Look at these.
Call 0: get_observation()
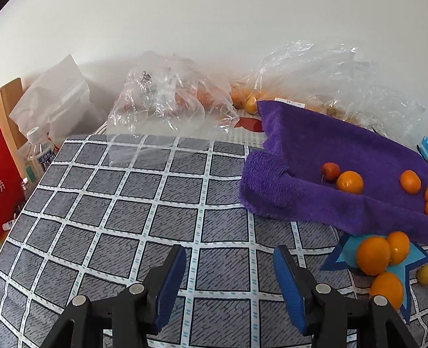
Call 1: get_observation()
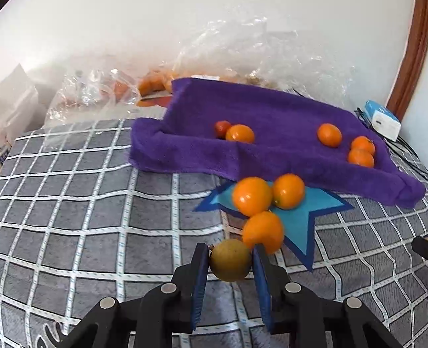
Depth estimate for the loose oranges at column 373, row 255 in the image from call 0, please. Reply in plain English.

The loose oranges at column 373, row 255 in the image from call 0 is at a depth of 4.5 inches.

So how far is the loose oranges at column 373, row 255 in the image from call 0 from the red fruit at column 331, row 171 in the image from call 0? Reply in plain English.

Taking depth into account, the loose oranges at column 373, row 255 in the image from call 0 and the red fruit at column 331, row 171 in the image from call 0 are 4.3 inches apart.

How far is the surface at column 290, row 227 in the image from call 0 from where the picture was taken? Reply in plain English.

From where the picture was taken, the surface at column 290, row 227 in the image from call 0 is about 6.5 inches away.

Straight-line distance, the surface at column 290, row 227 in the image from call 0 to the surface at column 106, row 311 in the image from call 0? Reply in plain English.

Measured in 3D, the distance from the surface at column 290, row 227 in the image from call 0 to the surface at column 106, row 311 in the image from call 0 is 6.0 inches.

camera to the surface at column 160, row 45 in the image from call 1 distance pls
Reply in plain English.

As far as I can tell, the surface at column 160, row 45 in the image from call 1 is 15.9 inches from the camera.

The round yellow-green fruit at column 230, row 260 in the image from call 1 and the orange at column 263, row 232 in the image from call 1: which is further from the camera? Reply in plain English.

Of the round yellow-green fruit at column 230, row 260 in the image from call 1 and the orange at column 263, row 232 in the image from call 1, the camera is farther from the orange.

